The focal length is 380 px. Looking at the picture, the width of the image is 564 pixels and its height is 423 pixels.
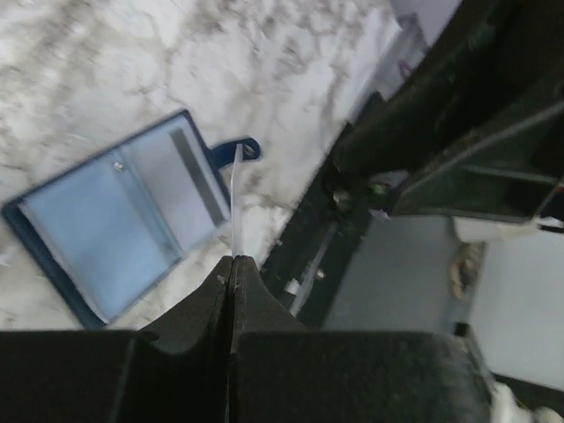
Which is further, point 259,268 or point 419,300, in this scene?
point 419,300

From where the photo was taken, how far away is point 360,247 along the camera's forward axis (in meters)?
0.52

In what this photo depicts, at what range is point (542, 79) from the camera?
0.16 metres

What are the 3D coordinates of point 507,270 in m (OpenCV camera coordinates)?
(1.377, 0.367, 2.434)

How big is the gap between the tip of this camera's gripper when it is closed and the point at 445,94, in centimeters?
13.9

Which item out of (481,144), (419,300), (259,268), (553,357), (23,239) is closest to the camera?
(481,144)

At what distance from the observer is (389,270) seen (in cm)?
57.8

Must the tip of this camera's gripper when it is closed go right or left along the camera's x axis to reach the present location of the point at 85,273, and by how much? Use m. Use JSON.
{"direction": "left", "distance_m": 0.108}

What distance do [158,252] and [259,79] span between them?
0.20 meters

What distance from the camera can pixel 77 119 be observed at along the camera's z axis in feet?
0.81

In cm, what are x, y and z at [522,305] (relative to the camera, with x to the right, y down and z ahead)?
(136.8, 53.8, 226.7)

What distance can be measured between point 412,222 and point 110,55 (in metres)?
0.52

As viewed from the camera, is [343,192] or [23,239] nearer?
[23,239]

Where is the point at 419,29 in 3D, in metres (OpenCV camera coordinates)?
(0.236, -0.315, 0.681)

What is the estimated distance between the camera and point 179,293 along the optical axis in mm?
303

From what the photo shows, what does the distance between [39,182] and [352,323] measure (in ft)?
1.29

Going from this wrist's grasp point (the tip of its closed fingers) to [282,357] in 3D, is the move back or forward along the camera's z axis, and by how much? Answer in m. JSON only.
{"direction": "back", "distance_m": 0.116}

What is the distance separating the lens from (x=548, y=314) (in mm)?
2174

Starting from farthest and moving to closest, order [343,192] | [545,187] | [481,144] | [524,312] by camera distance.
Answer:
[524,312] > [343,192] > [545,187] > [481,144]

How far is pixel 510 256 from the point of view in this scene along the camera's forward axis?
2487 millimetres

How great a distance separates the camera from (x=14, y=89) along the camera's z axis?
8.62 inches

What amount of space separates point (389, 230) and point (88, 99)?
0.45 m

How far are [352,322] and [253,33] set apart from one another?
0.36m

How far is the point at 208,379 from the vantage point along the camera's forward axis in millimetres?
61

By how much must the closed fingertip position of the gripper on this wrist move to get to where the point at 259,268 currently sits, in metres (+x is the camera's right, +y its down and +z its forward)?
(-0.004, 0.036, 0.228)

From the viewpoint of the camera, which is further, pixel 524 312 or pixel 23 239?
pixel 524 312

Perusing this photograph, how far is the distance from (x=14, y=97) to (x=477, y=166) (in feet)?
0.84
